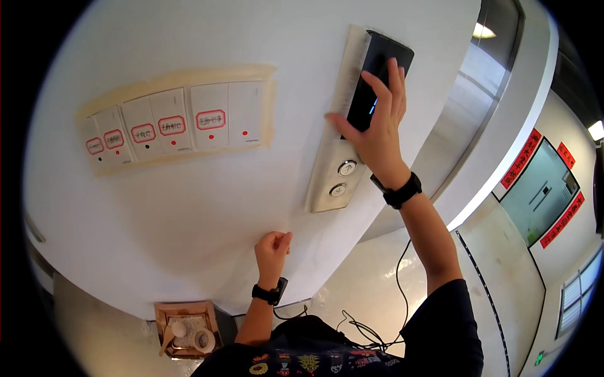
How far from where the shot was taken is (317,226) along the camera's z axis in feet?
1.53

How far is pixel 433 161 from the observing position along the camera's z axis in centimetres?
136.3

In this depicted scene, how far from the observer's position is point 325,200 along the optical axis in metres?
0.37

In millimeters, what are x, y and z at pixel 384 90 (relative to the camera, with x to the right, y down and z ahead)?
(77, -112, 185)

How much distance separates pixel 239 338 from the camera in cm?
29.1

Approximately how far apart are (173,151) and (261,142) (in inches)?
4.45

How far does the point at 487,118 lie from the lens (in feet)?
3.36

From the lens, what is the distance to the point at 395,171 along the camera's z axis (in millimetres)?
238

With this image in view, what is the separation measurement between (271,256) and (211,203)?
156mm

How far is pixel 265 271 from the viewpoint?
0.35 meters

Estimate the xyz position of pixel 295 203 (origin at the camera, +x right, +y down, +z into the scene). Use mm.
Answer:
(-37, 23, 359)

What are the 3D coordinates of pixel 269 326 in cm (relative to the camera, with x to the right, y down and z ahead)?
(-9.8, 29.1, 32.7)

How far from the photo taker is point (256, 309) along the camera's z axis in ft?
1.07

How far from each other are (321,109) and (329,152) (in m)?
0.07

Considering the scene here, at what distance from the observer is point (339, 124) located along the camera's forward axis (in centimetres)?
23.8

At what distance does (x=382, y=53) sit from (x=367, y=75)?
0.197ft

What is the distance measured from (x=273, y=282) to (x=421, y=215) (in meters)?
0.30

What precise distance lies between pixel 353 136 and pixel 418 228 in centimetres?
16.7
